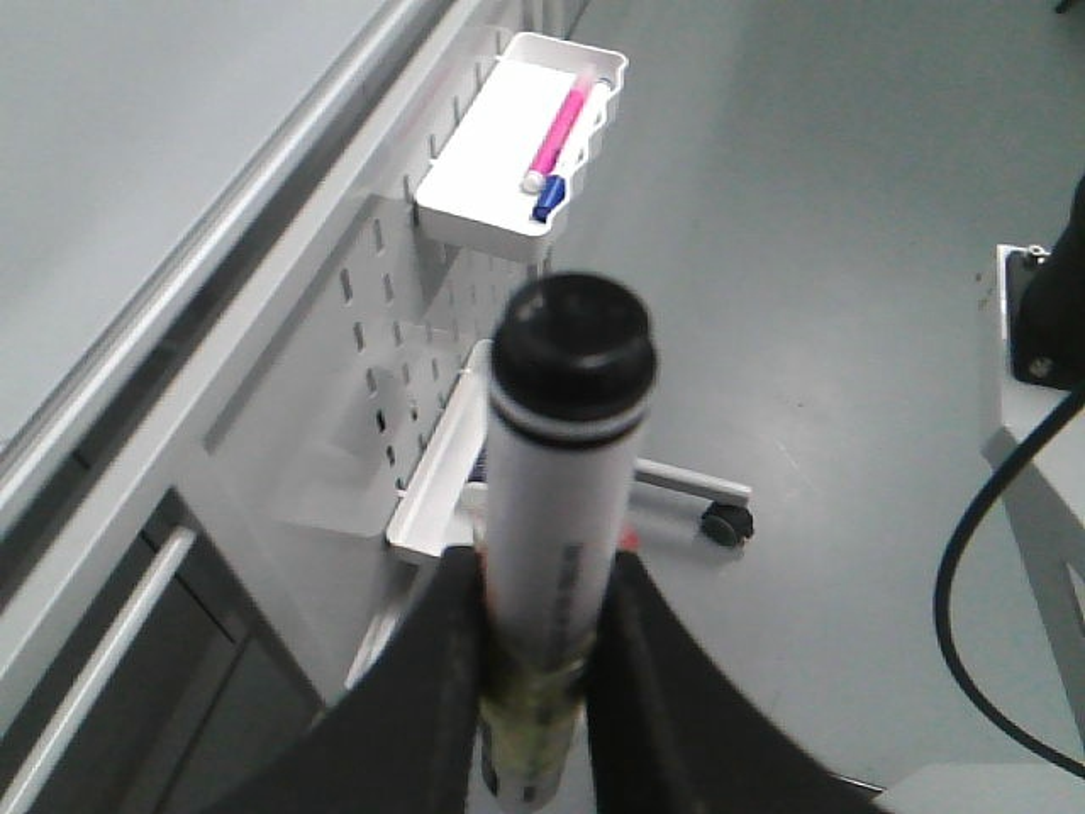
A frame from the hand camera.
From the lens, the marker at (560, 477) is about 75 millimetres away.
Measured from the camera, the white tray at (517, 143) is 563 millimetres away.
